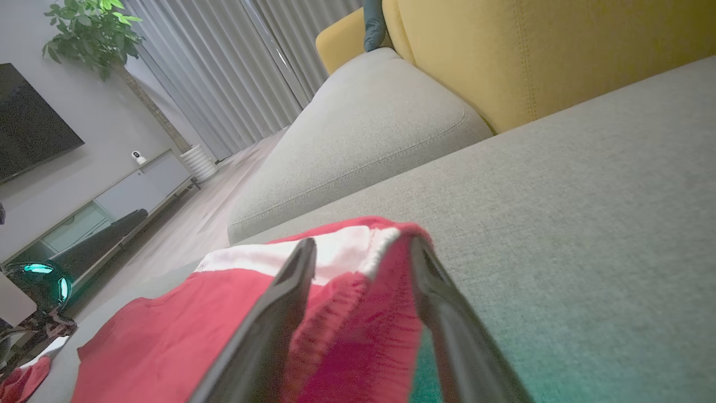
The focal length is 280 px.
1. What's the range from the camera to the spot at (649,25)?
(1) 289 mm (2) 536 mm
1
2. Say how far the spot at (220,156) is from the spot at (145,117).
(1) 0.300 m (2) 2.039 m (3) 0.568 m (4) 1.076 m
4
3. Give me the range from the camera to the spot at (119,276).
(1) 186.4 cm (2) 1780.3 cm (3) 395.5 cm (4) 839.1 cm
1
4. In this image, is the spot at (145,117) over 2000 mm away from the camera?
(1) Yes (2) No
1
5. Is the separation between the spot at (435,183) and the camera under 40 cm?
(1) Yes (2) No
1
